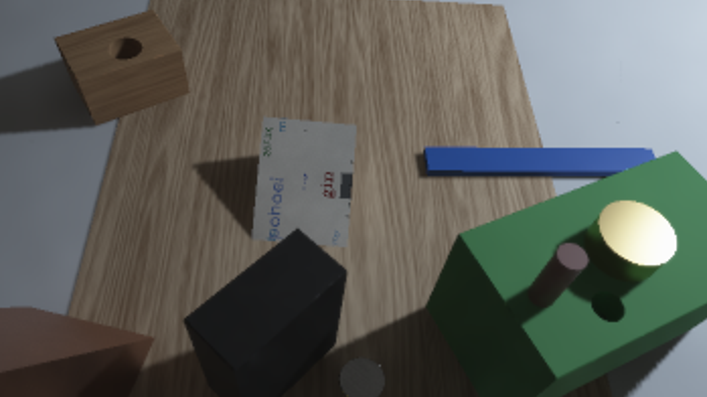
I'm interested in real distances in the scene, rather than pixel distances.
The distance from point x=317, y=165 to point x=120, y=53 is 159 mm.
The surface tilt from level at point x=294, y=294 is 0°.
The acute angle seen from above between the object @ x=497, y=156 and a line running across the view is 4°.
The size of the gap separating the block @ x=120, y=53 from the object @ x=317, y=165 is 78 mm.
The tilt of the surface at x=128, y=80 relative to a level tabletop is 90°.
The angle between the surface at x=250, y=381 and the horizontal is 90°.
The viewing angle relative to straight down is 37°.
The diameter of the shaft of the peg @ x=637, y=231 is 35 mm.
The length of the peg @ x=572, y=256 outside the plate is 33 mm.
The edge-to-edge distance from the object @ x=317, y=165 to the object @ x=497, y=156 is 50 mm.
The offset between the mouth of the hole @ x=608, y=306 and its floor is 15 mm.
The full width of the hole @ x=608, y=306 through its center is 15 mm.
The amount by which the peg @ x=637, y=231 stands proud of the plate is 15 mm.
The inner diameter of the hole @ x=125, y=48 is 21 mm.
